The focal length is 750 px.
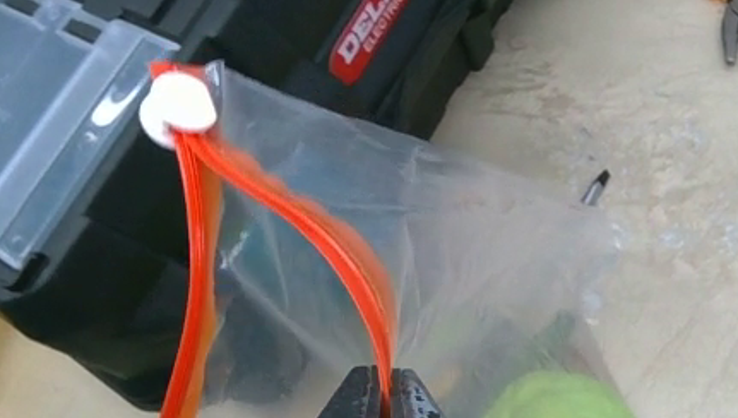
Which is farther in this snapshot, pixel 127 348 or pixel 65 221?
pixel 127 348

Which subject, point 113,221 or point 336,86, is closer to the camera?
point 113,221

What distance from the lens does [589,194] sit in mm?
419

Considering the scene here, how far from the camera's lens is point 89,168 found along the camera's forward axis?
278mm

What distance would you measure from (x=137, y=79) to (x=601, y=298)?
10.28 inches

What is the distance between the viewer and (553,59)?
46.5cm

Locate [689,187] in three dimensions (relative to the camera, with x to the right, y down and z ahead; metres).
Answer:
(0.177, -0.012, 0.404)

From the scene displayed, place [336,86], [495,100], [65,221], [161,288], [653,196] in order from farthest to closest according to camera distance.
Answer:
[495,100], [653,196], [336,86], [161,288], [65,221]

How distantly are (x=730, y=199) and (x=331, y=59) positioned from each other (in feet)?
0.754

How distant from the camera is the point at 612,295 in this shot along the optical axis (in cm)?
39.8

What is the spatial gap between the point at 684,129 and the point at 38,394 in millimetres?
444

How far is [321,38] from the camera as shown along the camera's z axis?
1.067 ft

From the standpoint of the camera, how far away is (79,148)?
283mm

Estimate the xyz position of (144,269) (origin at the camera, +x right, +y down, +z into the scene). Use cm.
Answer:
(-8.6, 2.3, 28.7)

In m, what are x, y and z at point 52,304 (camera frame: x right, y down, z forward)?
(-0.114, 0.034, 0.271)

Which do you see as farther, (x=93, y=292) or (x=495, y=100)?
(x=495, y=100)

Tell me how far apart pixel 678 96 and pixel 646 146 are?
1.44 inches

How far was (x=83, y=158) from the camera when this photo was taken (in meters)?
0.280

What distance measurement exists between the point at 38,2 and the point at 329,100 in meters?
0.135

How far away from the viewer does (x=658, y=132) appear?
0.422 metres

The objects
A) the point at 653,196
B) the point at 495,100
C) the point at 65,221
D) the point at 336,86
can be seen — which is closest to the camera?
the point at 65,221

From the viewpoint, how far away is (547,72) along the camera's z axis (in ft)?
1.517

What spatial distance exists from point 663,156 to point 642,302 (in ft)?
0.283
